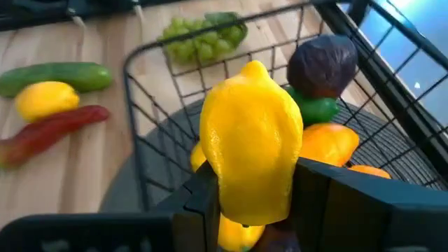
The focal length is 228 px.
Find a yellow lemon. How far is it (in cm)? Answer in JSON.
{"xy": [252, 133], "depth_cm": 8.5}
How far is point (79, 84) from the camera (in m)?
0.30
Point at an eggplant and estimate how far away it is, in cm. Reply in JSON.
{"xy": [324, 65], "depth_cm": 19.5}
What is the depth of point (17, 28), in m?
0.40
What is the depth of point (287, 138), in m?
0.09
